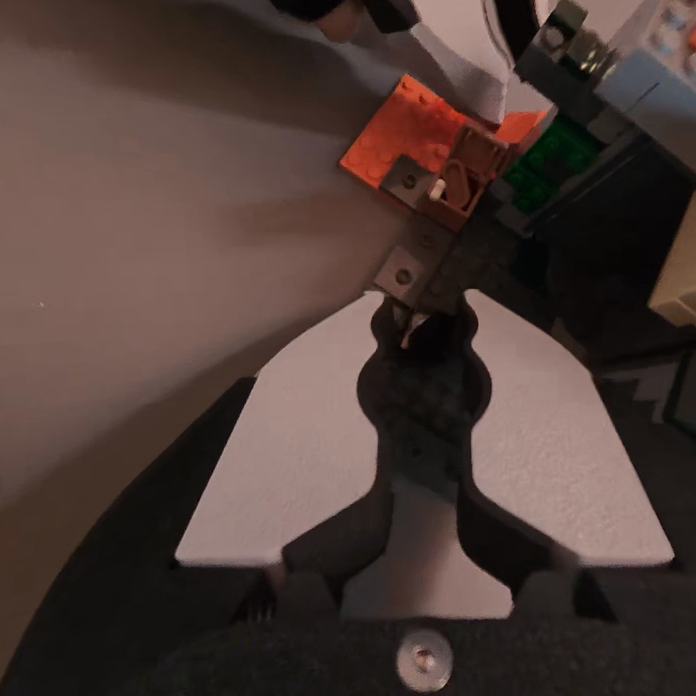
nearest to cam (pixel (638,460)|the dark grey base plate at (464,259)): pixel (638,460)
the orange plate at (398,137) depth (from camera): 17.1 centimeters
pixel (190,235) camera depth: 15.8 centimeters
